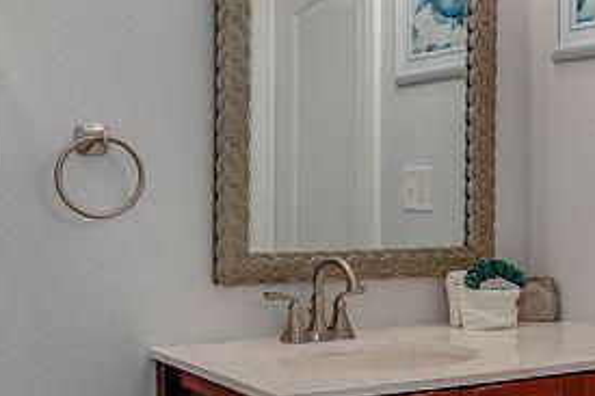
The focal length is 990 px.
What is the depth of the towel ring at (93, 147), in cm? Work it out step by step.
Edge pixels: (99, 123), (99, 221)
Real span ≈ 18.7 cm
Span in the image = 221 - 123 = 98 px
Distance = focal length · real span / span in the image = 990 · 18.7 / 98 = 188.9 cm
